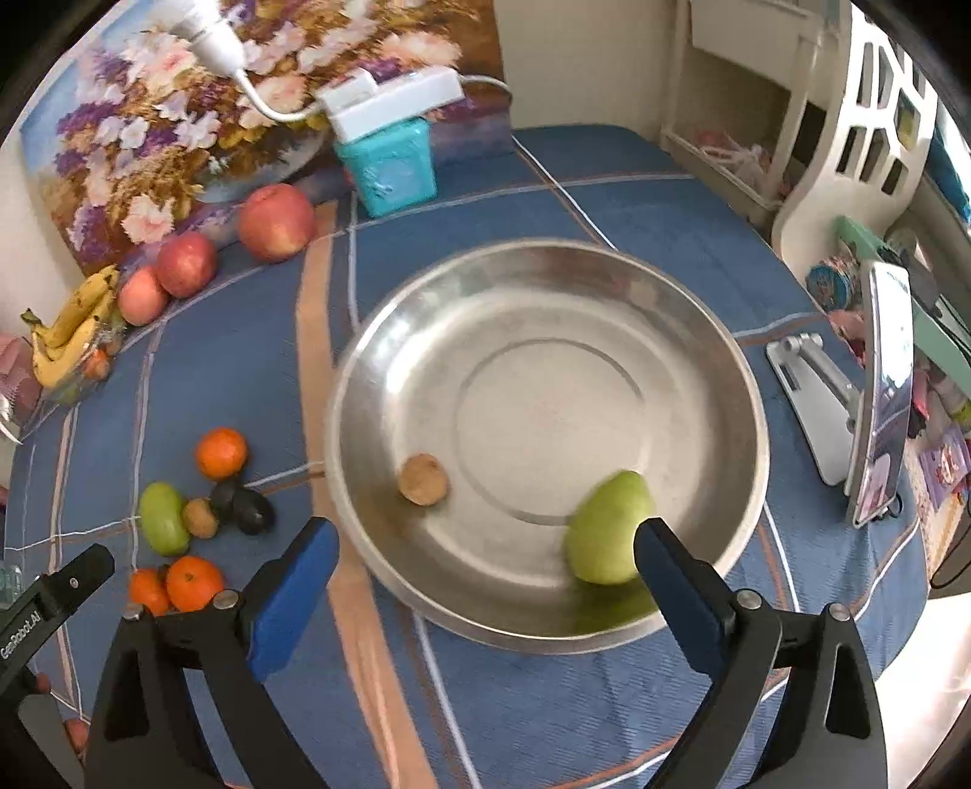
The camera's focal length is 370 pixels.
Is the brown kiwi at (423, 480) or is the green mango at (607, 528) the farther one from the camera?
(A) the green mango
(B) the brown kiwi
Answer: (B)
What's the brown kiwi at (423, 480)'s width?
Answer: 2.7 centimetres
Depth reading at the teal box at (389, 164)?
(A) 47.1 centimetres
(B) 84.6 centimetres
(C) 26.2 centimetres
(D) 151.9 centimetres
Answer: (C)
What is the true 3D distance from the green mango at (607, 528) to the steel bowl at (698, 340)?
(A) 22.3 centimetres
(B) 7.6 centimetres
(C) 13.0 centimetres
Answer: (C)
